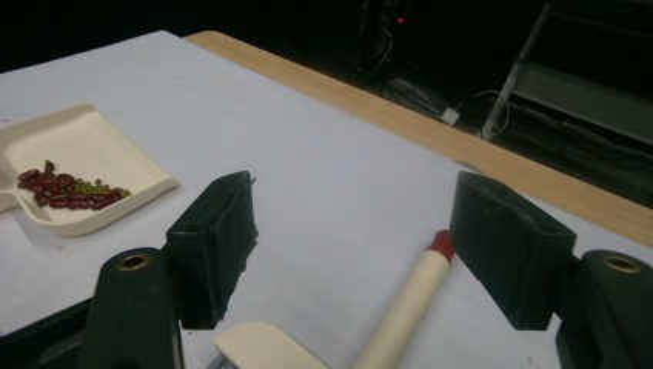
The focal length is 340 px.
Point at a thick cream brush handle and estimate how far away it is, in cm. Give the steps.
Position in the image: (393, 334)
Opposite edges: (397, 297), (423, 313)
Span in pixels = √((423 - 397)² + (313 - 297)²) = 31 px
Physical span ≈ 2.0 cm
Distance = focal length · physical span / span in pixels = 340 · 2.0 / 31 = 21.9 cm
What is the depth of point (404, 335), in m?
0.210
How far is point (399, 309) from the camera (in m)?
0.219
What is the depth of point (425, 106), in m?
1.821
